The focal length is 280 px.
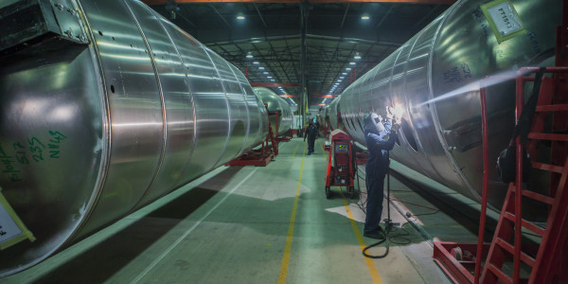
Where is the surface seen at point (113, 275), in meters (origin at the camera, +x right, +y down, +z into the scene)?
(-2.04, 1.59, 3.34)

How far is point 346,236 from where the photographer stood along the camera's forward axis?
4340 millimetres

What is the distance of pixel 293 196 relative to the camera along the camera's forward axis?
21.5 ft

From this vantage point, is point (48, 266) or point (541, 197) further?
point (48, 266)

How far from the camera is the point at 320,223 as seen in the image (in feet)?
15.9

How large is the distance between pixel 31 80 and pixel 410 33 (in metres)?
17.9

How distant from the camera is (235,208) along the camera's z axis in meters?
5.68

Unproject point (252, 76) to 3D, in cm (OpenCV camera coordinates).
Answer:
(-390, -810, 3444)

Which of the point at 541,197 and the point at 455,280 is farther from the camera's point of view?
the point at 455,280

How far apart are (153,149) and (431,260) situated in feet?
11.6

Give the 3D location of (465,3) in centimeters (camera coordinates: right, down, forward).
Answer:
(191, -146, 296)

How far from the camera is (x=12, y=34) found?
5.66 feet

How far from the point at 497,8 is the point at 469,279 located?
8.31 ft

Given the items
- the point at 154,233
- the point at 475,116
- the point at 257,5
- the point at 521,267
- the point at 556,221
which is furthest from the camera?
the point at 257,5

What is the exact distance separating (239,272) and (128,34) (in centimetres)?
283

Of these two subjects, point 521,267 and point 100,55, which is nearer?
point 100,55

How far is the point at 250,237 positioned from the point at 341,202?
247cm

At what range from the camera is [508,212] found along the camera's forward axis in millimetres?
2363

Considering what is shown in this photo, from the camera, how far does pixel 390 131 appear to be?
162 inches

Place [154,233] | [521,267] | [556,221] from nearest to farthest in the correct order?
[556,221] < [521,267] < [154,233]

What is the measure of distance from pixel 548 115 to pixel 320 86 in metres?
45.1

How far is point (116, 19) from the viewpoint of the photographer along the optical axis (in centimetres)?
248

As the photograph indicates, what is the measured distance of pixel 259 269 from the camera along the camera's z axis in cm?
343
